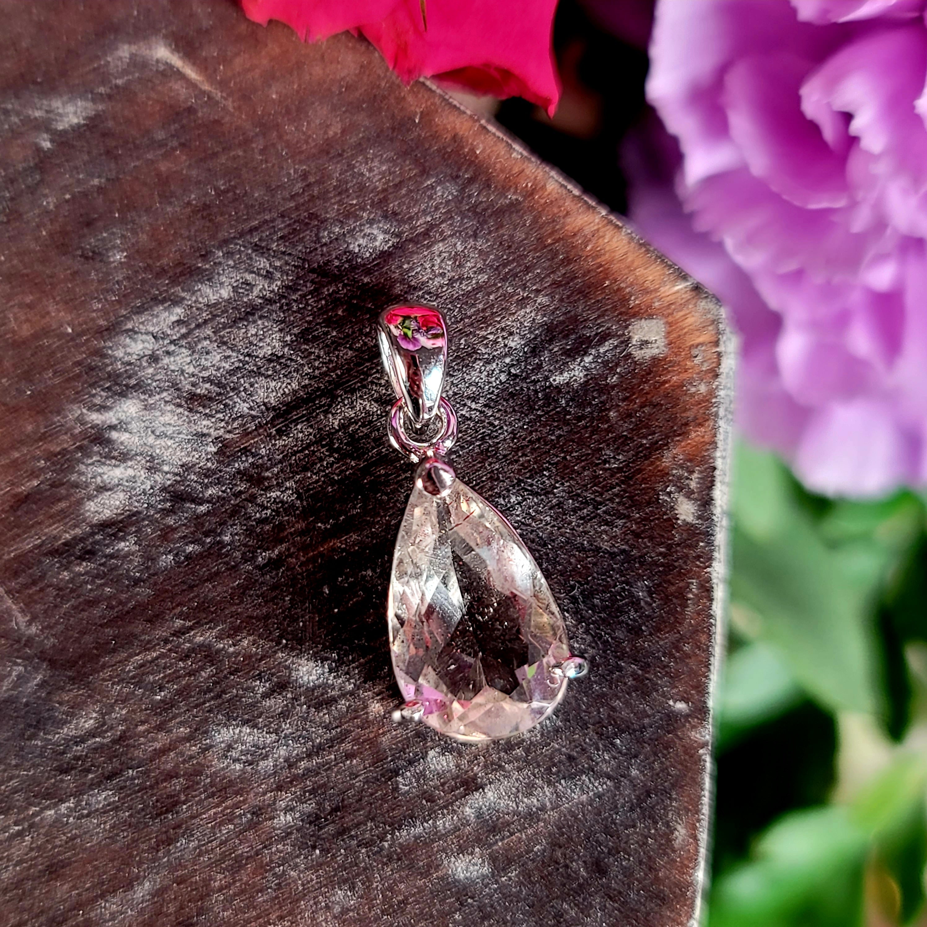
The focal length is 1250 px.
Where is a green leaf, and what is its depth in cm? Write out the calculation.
Location: (803, 588)
Edge pixels: (740, 450), (866, 712)
Size in pixels = sqrt((866 - 740)**2 + (712 - 450)**2) = 291 px
Real size ~ 2.2 cm
Distance from the camera = focal length * real size / size in pixels = 1250 * 2.2 / 291 = 9.5 cm
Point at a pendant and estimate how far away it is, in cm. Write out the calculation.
Location: (463, 569)
Edge pixels: (396, 306), (500, 736)
Size in pixels = sqrt((500 - 396)**2 + (736 - 306)**2) = 442 px
Real size ~ 2.8 cm
Distance from the camera = focal length * real size / size in pixels = 1250 * 2.8 / 442 = 7.9 cm
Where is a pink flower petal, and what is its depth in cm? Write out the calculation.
Location: (782, 131)
Edge pixels: (744, 58), (821, 207)
Size in pixels = sqrt((821 - 744)**2 + (207 - 58)**2) = 168 px
Real size ~ 1.0 cm
Distance from the camera = focal length * real size / size in pixels = 1250 * 1.0 / 168 = 7.4 cm
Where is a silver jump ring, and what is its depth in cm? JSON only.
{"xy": [424, 445], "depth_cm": 7.7}
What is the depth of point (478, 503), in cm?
7.8
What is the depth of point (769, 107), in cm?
7.6
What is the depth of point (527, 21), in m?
0.07
